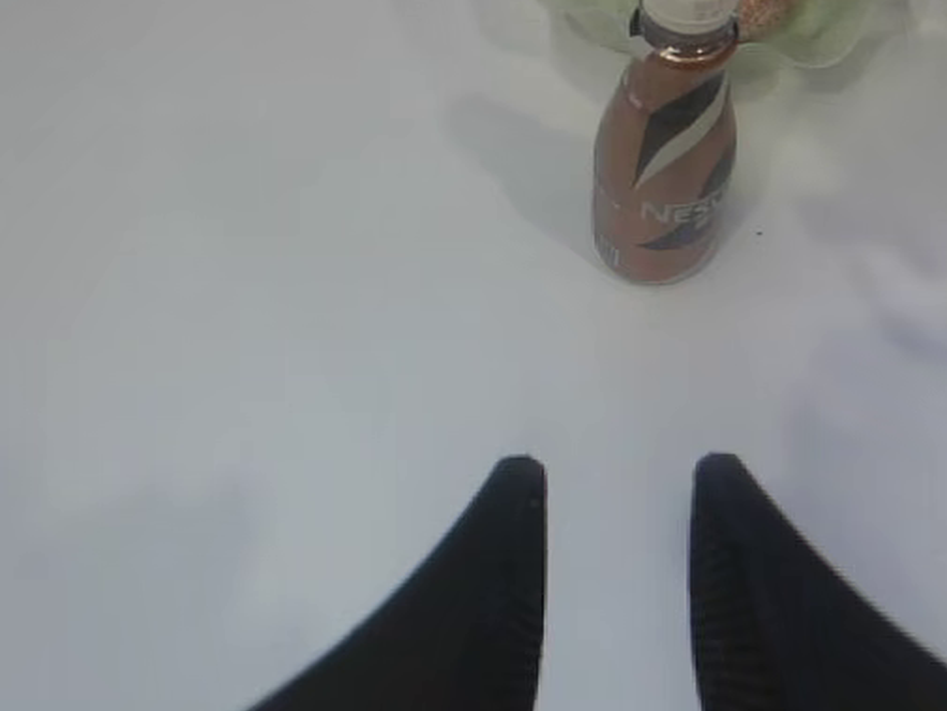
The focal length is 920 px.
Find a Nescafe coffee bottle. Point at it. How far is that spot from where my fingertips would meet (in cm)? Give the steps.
Where the fingertips would meet: at (618, 522), depth ~ 12.0 cm
Nescafe coffee bottle: at (668, 132), depth ~ 33.9 cm
Ahead = object depth - fingertip depth = 33.9 - 12.0 = 21.9 cm
Right of the fingertips ~ 2.3 cm
Down from the fingertips ~ -8.6 cm
Straight-line distance = sqrt(ahead**2 + right**2 + down**2) = sqrt(21.9**2 + 2.3**2 + (-8.6)**2) = 23.6 cm
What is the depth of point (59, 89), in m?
0.473
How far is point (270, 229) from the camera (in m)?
0.434
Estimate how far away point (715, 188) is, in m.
0.370
